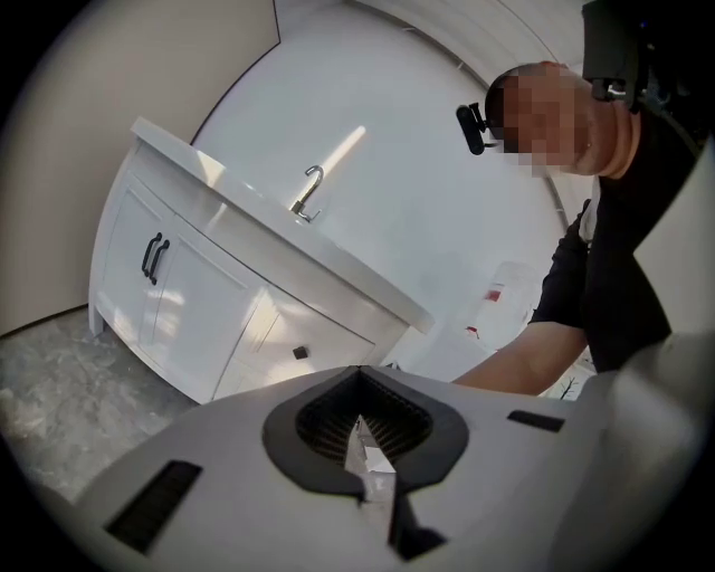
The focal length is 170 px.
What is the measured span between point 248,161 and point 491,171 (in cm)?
155.3

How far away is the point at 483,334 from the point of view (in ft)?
2.318

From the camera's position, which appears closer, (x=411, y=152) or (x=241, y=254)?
(x=241, y=254)

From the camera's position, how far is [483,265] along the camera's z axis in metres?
1.008

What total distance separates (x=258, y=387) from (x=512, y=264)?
4.011ft

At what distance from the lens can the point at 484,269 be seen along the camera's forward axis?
101.4cm

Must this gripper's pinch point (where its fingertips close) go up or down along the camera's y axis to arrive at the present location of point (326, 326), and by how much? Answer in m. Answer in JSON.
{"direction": "down", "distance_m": 0.049}

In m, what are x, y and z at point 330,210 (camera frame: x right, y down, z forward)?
(-0.130, -0.354, 0.774)

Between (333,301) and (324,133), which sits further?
(324,133)

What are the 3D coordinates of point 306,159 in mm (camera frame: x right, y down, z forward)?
(-248, -614, 705)

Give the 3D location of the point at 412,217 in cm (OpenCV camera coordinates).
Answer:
(30.1, -36.1, 85.8)

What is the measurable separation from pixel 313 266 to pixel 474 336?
32.87 inches

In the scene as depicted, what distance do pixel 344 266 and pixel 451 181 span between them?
3.295 ft

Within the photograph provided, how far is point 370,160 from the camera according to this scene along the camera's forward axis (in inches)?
30.09

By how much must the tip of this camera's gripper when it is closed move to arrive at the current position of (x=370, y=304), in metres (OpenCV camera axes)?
(0.024, -0.004, 0.292)

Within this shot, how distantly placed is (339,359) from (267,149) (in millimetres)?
986

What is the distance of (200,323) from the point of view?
0.328 metres

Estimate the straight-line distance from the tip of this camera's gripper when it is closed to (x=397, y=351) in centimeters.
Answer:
90.7

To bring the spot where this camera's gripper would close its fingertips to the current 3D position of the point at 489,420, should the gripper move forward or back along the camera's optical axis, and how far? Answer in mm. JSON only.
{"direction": "back", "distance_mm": 66}

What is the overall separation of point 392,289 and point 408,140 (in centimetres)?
96.2

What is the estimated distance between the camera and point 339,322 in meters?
0.396

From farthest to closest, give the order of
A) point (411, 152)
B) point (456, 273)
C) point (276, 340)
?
point (456, 273) → point (411, 152) → point (276, 340)

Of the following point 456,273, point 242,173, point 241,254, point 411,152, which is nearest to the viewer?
point 241,254

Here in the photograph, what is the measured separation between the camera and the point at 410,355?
932mm

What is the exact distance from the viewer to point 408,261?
89.6cm

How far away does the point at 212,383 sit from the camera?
36.0cm

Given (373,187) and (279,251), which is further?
(373,187)
